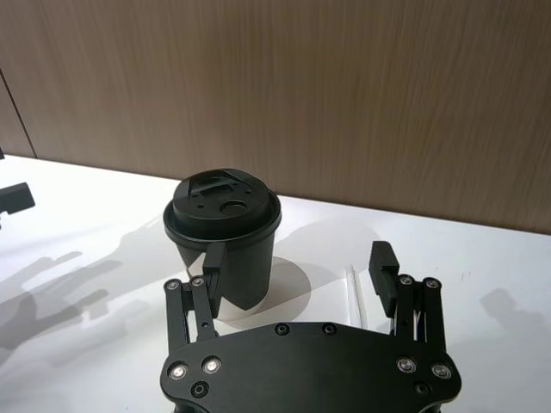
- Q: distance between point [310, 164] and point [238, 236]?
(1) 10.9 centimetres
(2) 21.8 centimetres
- 2
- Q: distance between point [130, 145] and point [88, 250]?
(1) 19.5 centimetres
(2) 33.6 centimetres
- 1
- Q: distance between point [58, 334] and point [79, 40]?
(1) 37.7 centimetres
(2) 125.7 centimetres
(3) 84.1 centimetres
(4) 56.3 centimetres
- 1
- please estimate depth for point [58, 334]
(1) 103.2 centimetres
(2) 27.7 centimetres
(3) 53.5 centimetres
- 2
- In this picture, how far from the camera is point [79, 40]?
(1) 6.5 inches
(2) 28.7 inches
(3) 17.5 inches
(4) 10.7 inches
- 3
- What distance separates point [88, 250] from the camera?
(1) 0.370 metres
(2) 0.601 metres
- 1
